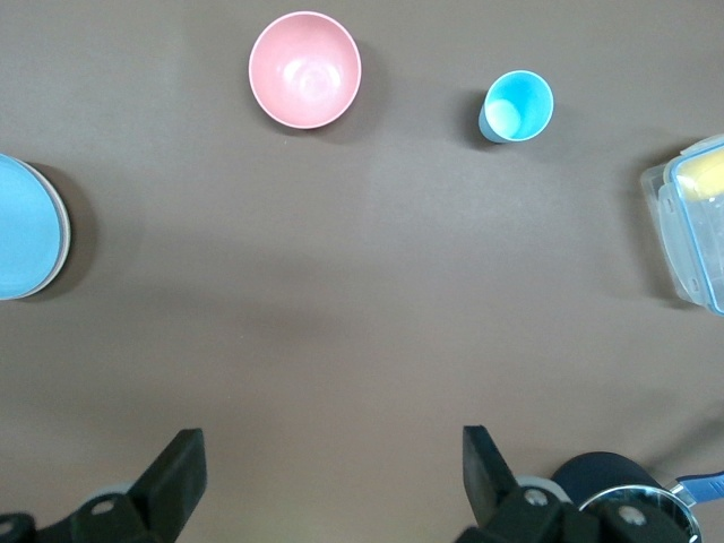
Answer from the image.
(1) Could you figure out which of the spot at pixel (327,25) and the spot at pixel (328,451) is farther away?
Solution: the spot at pixel (328,451)
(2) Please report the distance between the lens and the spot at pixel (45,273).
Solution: 597mm
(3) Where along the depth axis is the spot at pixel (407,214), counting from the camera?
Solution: 597mm
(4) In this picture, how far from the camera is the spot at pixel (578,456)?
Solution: 628mm
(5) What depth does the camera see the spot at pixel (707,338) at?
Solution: 600mm
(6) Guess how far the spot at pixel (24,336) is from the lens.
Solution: 641mm
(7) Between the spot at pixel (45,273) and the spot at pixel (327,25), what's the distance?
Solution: 501mm
